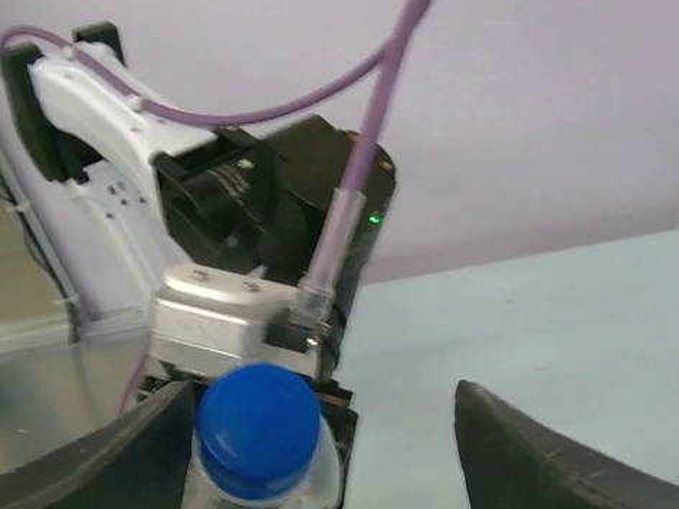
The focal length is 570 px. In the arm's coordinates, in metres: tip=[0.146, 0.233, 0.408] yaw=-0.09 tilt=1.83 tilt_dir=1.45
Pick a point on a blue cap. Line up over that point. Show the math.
Blue cap: at (259, 411)
Where the gripper would land: (323, 391)
Gap right in the picture ≈ -0.015 m
Gap up in the picture ≈ -0.012 m
Picture right, in the arm's axes = (cos(yaw), sin(yaw)) = (cos(-0.09), sin(-0.09)) = (0.996, -0.090)
Picture up, in the arm's axes = (-sin(yaw), cos(yaw)) = (0.090, 0.996)
Move = gap right * picture right + gap up * picture up = -0.015 * (0.996, -0.090) + (-0.012) * (0.090, 0.996) = (-0.016, -0.011) m
New position = tip + move = (0.146, 0.233) + (-0.016, -0.011) = (0.130, 0.222) m
Length of the move = sqrt((-0.016)^2 + (-0.011)^2) = 0.019 m
Lined up before the move (within 0.02 m)? 0.019 < 0.02, so yes
